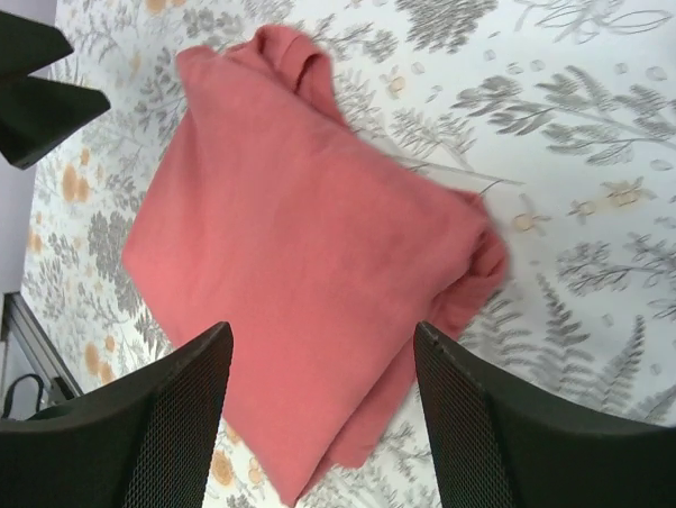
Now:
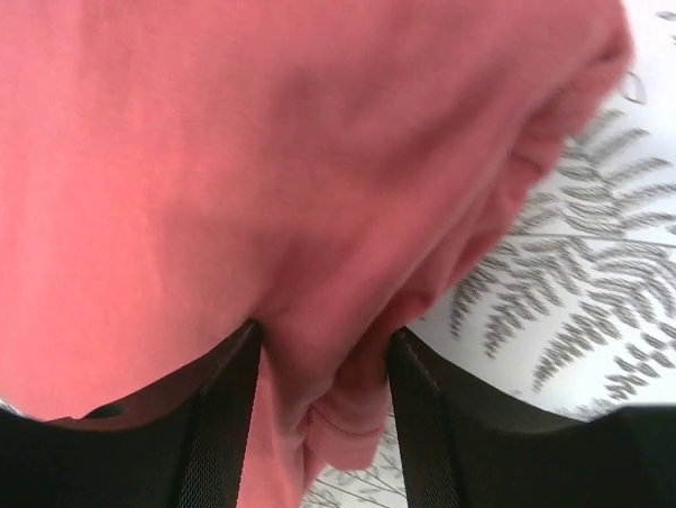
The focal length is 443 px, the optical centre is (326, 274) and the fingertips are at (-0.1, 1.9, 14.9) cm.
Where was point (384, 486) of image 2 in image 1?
[365, 484]
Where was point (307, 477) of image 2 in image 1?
[323, 464]
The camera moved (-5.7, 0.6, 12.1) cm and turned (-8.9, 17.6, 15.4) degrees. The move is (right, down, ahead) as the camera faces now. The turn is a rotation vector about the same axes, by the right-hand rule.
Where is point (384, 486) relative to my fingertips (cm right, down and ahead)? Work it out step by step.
Same point in image 1: (365, 484)
Lens distortion: small
Corrected for the turn = (365, 484) rotated by (8.9, -17.6, -15.4) degrees = (274, 407)
Shift in x = 274 - 384 = -110 px
Pixels from centre = 274 - 326 = -52 px
Depth = (focal length * move right - pixels from centre * move ahead) / shift = (443 * (-5.7) - (-52) * 12.1) / (-110) = (-2525.1 - (-629.2)) / (-110) = -1895.9 / (-110) = 17.2 cm
Right of the camera = (x - centre x) * depth / focal length = (384 - 326) * 17.2 / 443 = 2.3 cm
Down from the camera = (y - centre y) * depth / focal length = (486 - 274) * 17.2 / 443 = 8.2 cm
Offset = (right, down, depth) - fingertips = (2.3, 8.2, 17.2) - (-0.1, 1.9, 14.9) = (2.4, 6.3, 2.3) cm
Is that point where the fingertips would close? no
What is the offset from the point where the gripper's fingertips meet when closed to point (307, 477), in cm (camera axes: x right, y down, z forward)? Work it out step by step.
Same point in image 1: (323, 464)
Lens distortion: small
Corrected for the turn = (323, 464) rotated by (8.9, -17.6, -15.4) degrees = (229, 404)
Shift in x = 229 - 307 = -78 px
Pixels from centre = 229 - 326 = -97 px
Depth = (focal length * move right - pixels from centre * move ahead) / shift = (443 * (-5.7) - (-97) * 12.1) / (-78) = (-2525.1 - (-1173.7)) / (-78) = -1351.4 / (-78) = 17.3 cm
Right of the camera = (x - centre x) * depth / focal length = (307 - 326) * 17.3 / 443 = -0.7 cm
Down from the camera = (y - centre y) * depth / focal length = (477 - 274) * 17.3 / 443 = 7.9 cm
Offset = (right, down, depth) - fingertips = (-0.7, 7.9, 17.3) - (-0.1, 1.9, 14.9) = (-0.6, 6.0, 2.4) cm
Is that point where the fingertips would close? no
